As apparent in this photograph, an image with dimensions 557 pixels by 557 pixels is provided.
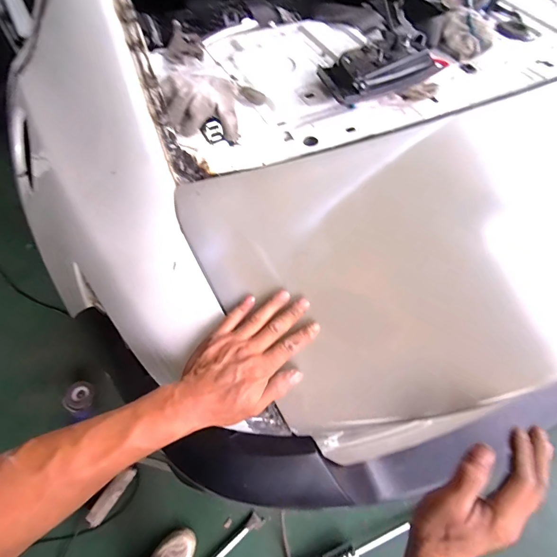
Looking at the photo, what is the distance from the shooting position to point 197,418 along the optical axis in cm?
37.0

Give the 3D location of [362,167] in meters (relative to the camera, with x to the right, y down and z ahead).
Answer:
(0.117, -0.155, 0.509)

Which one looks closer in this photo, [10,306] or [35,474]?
[35,474]

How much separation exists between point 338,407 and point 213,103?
1.506 ft

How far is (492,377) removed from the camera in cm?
47.2

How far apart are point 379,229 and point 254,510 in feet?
3.769

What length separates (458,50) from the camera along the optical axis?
73.1 cm

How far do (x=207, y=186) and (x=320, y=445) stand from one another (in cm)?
41.2

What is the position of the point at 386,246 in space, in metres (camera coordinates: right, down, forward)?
(0.135, -0.040, 0.454)

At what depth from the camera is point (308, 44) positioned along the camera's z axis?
2.335 ft

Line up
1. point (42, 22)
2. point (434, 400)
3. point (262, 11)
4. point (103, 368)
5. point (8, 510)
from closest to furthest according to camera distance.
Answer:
point (8, 510) → point (434, 400) → point (42, 22) → point (262, 11) → point (103, 368)

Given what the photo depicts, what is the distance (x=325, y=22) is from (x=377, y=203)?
531 mm

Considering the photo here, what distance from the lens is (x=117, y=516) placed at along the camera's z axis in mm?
1205

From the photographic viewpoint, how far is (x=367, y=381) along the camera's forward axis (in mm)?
411

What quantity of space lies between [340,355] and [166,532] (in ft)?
3.690

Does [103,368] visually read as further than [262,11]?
Yes

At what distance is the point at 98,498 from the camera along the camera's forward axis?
3.883 feet

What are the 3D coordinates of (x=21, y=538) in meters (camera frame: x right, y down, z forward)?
(-0.209, 0.212, 0.297)

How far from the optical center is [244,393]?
378 mm

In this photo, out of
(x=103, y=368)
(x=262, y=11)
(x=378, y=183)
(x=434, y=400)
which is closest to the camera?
(x=434, y=400)

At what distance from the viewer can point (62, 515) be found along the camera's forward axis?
1.058 feet

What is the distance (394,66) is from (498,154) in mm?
222

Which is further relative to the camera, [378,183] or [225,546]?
[225,546]
